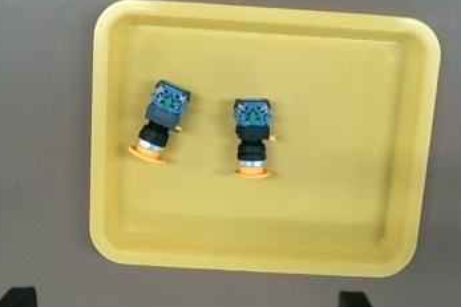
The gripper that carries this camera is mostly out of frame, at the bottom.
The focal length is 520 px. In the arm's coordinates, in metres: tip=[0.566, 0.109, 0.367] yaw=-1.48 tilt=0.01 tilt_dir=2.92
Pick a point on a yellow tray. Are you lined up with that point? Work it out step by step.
Yellow tray: at (347, 80)
Where the gripper would land: (214, 130)
Gap right in the picture ≈ 0.136 m
Gap up in the picture ≈ 0.049 m
Picture right, in the arm's axes = (cos(yaw), sin(yaw)) = (cos(-1.48), sin(-1.48)) = (0.091, -0.996)
Picture up, in the arm's axes = (-sin(yaw), cos(yaw)) = (0.996, 0.091)
Move = gap right * picture right + gap up * picture up = 0.136 * (0.091, -0.996) + 0.049 * (0.996, 0.091) = (0.061, -0.131) m
Target = tip + move = (0.566, 0.109) + (0.061, -0.131) = (0.627, -0.022) m
Length of the move = sqrt(0.061^2 + (-0.131)^2) = 0.145 m
Lined up (within 0.02 m)? 0.145 >= 0.02, so no
